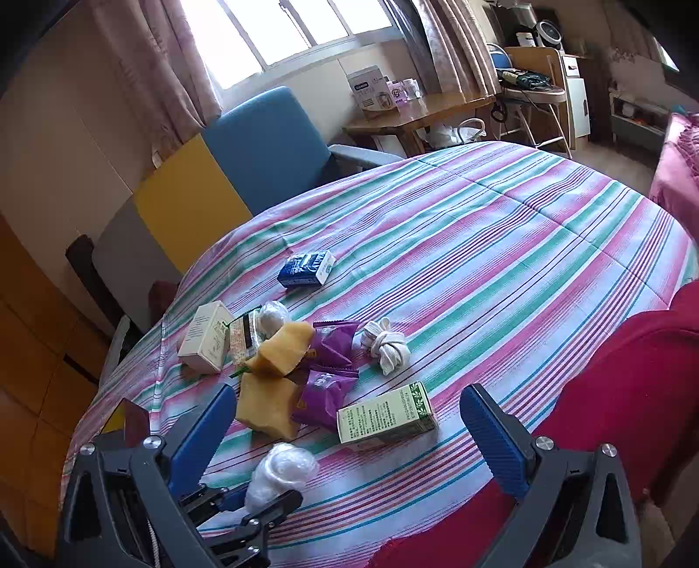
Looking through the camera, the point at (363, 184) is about 0.512 meters away.
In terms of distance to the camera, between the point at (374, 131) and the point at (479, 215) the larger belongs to the point at (374, 131).
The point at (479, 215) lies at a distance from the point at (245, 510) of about 0.436 meters.
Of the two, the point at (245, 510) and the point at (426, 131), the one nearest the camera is the point at (245, 510).
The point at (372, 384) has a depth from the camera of 0.243 meters.
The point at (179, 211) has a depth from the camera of 0.830 meters.
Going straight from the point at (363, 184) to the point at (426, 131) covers 0.652 meters.
